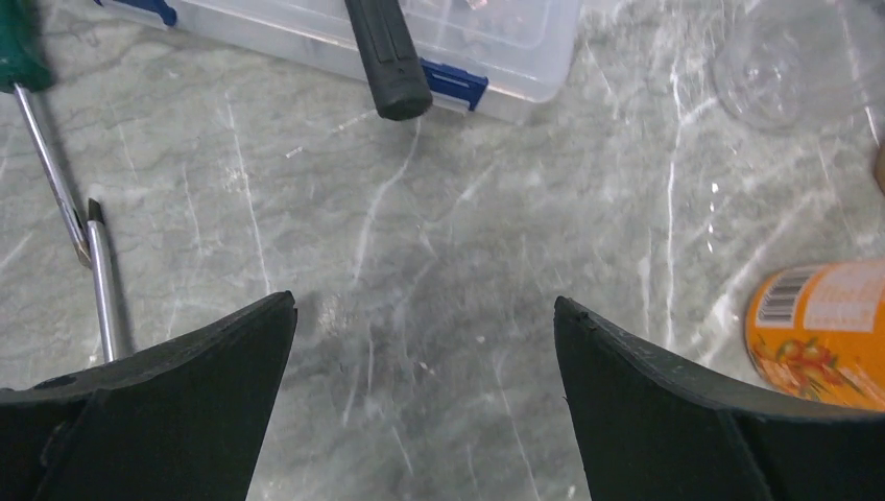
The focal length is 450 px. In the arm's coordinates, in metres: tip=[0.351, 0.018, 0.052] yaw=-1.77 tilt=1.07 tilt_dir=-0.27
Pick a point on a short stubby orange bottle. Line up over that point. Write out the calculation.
Short stubby orange bottle: at (815, 315)
Going straight down, the gripper lands at: (413, 312)
Error right in the image: about 0.156 m
Error up in the image: about -0.001 m
Image right, in the arm's axes = (cos(yaw), sin(yaw)) = (cos(-1.77), sin(-1.77)) = (-0.198, -0.980)
Image up, in the arm's axes = (-sin(yaw), cos(yaw)) = (0.980, -0.198)
Move = error right * image right + error up * image up = 0.156 * (-0.198, -0.980) + (-0.001) * (0.980, -0.198) = (-0.032, -0.153) m
New position = tip + move = (0.351, 0.018) + (-0.032, -0.153) = (0.319, -0.135) m
Length of the move = sqrt((-0.032)^2 + (-0.153)^2) = 0.156 m
Lined up already (within 0.02 m)? 0.156 >= 0.02, so no
